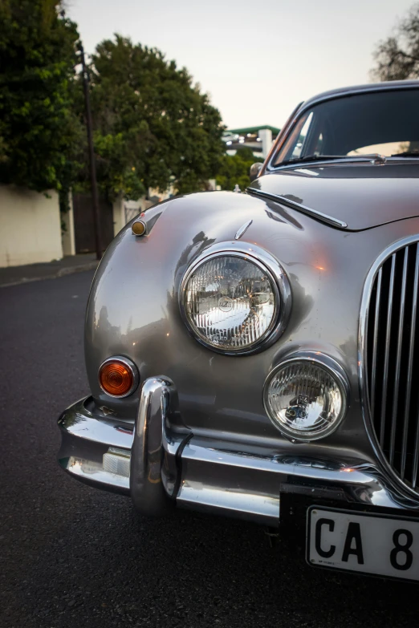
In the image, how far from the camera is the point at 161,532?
6.63 feet

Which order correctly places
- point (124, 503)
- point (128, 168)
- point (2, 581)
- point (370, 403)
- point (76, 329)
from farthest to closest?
point (128, 168) → point (76, 329) → point (124, 503) → point (2, 581) → point (370, 403)

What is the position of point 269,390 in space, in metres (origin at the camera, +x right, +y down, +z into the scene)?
(0.15, 0.20, 1.43)

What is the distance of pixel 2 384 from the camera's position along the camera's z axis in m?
3.87

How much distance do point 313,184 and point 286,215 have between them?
0.30 m

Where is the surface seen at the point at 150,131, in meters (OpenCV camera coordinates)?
(-2.95, -9.11, 27.61)

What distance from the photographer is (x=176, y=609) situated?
5.26ft

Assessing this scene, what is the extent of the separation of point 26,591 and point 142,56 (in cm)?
3211

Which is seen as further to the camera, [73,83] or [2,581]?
[73,83]

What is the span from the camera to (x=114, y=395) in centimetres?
163

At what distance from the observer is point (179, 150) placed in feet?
93.2

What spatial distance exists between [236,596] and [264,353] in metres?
0.77

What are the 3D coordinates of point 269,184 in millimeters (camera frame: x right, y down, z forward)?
(236, -513, 2176)

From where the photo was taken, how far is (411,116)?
8.63 ft

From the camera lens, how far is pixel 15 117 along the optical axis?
40.4 feet

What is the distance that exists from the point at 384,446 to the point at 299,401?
0.81ft

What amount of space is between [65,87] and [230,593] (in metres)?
13.8

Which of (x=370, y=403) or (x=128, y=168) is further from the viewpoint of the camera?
(x=128, y=168)

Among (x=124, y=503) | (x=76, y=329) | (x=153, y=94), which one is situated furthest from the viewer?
(x=153, y=94)

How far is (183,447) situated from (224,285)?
0.45 m

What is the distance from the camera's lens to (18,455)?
269 cm

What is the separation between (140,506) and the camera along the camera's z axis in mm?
1454

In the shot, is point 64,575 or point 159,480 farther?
point 64,575
